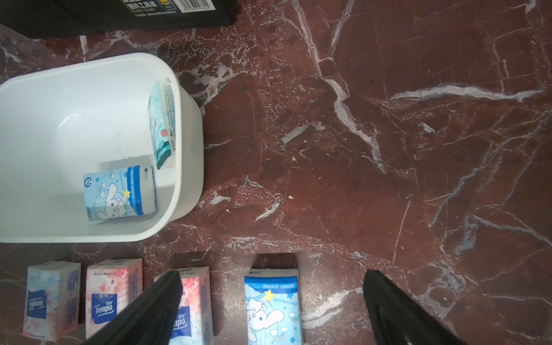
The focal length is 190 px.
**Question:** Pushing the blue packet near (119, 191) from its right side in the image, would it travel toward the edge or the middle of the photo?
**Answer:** the edge

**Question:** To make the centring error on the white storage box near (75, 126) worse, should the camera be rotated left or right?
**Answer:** right

